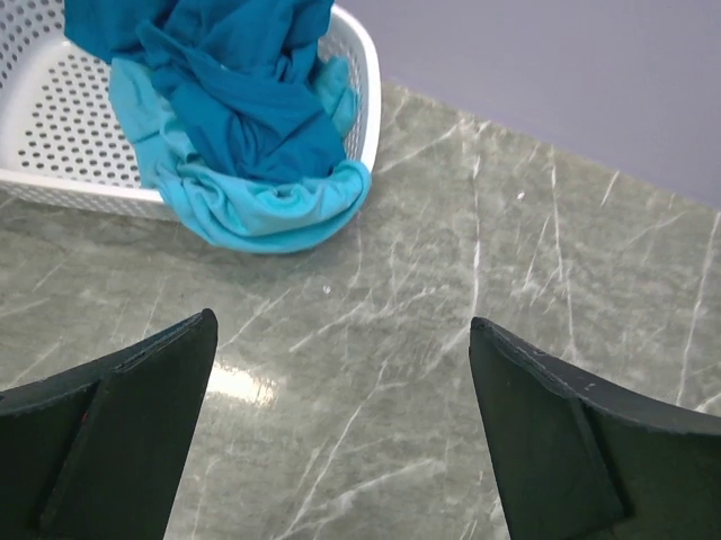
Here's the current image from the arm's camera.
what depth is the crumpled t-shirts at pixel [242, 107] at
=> Maybe 364 millimeters.
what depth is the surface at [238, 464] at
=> Maybe 348 millimeters.
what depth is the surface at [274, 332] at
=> Maybe 390 millimeters.
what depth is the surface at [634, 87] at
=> Maybe 451 millimeters.
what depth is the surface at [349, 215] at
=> Maybe 363 millimeters.
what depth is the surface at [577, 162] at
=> Maybe 538 millimeters.
